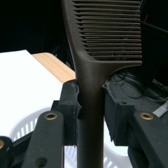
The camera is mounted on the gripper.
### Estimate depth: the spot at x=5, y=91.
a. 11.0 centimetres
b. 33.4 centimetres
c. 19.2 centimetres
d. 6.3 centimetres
b

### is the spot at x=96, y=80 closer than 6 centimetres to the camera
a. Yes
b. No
b

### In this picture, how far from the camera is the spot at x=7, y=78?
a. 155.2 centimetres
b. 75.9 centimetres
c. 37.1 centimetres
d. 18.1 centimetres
c

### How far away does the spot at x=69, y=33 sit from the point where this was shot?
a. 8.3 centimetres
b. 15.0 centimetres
a

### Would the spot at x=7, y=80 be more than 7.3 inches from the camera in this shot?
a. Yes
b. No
a

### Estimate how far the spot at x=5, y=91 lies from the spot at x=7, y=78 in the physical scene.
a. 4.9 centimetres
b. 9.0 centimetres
a

